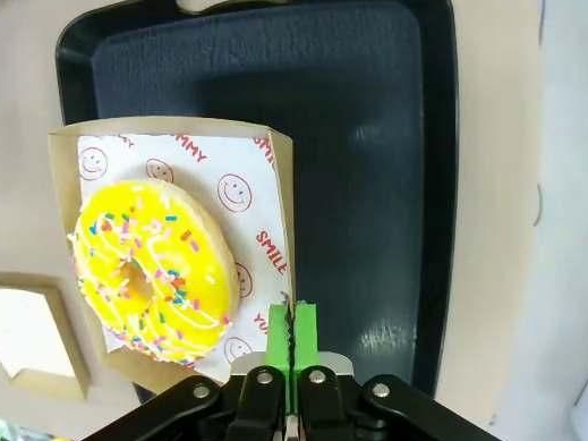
camera-to-point x=165, y=8 distance	25.3 cm.
the black tray at x=375, y=107 camera distance	27.8 cm.
the box wall at x=281, y=197 depth	14.3 cm.
the yellow donut at x=153, y=271 camera range	15.3 cm.
nearest to cam (point x=109, y=53|point x=206, y=430)	Point x=206, y=430.
range to point x=449, y=34	23.7 cm.
point x=57, y=145 depth (from camera)	16.4 cm.
point x=391, y=324 z-depth	33.7 cm.
